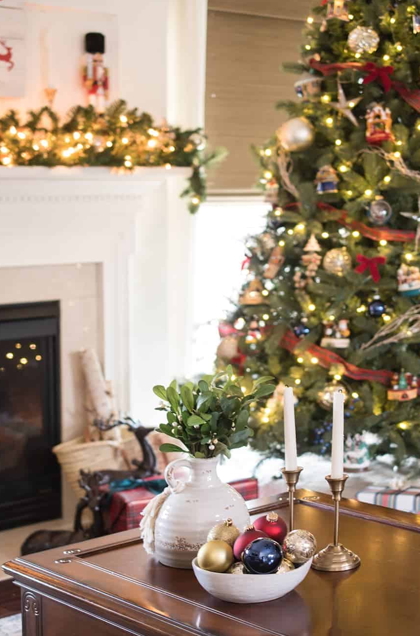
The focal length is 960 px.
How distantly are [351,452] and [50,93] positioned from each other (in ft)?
6.08

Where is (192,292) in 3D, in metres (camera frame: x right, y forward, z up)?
(-0.08, 4.59, 0.12)

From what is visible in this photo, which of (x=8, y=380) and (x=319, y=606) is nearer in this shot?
(x=319, y=606)

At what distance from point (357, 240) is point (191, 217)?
106 centimetres

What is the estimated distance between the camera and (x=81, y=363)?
13.4 feet

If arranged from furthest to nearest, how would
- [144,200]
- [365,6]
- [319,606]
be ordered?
1. [144,200]
2. [365,6]
3. [319,606]

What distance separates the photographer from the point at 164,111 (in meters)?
4.21

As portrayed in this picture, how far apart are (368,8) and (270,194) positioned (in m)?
0.80

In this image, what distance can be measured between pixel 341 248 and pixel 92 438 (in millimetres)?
1300

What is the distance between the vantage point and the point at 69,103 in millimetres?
3955

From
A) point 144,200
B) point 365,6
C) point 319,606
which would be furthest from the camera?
point 144,200

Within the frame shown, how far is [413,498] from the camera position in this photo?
3.39 metres

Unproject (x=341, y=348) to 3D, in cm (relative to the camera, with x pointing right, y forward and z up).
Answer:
(50, 371, -12)

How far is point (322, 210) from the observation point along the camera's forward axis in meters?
3.75

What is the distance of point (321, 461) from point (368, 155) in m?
1.79

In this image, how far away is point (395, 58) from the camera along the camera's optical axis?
11.9 feet

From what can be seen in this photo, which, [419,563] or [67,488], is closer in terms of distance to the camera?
[419,563]

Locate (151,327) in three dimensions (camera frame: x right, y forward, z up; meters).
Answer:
(-0.26, 4.36, -0.04)

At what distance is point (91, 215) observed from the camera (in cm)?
400

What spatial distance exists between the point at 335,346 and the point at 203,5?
1.87m

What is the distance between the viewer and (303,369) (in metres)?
3.76

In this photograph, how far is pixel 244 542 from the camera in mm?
1759

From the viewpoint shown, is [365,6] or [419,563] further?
[365,6]
